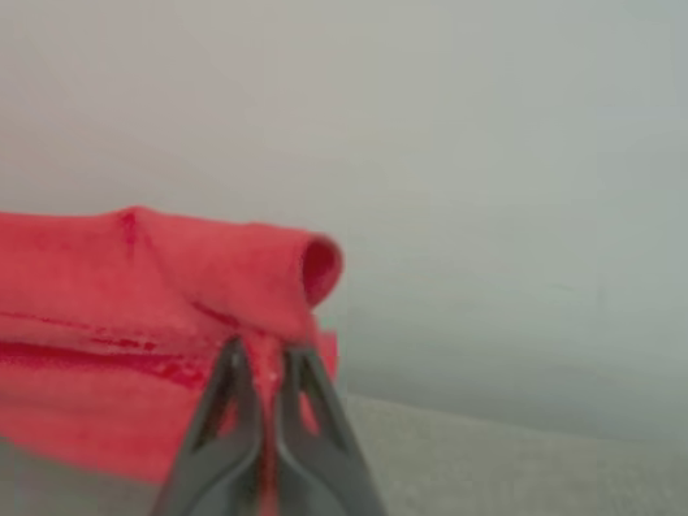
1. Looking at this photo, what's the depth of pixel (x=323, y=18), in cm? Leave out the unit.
32.2
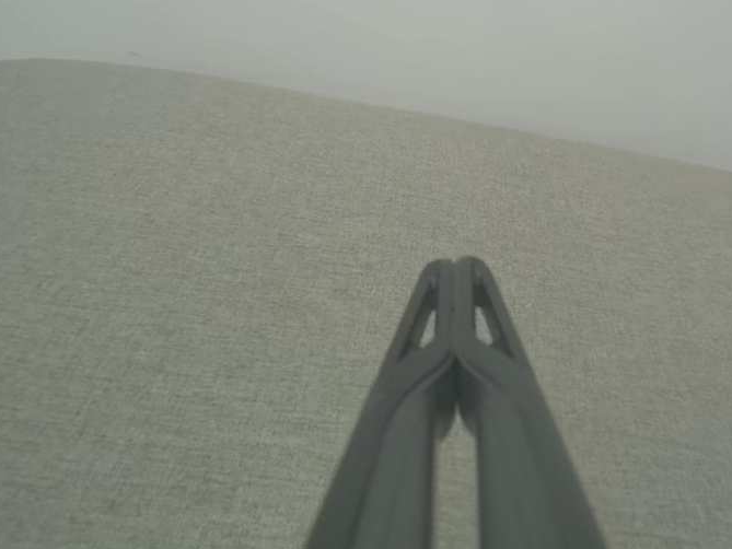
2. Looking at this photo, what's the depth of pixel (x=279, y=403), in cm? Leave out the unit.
21.0
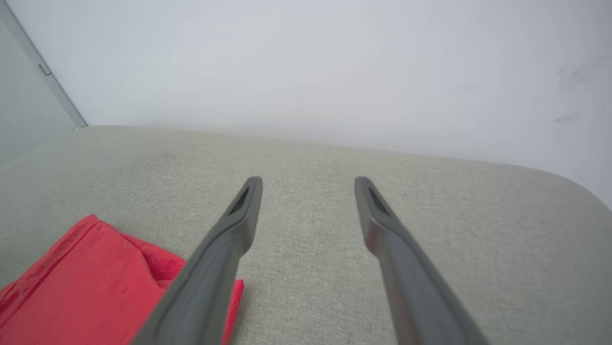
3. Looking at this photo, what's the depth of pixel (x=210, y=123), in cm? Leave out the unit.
67.4
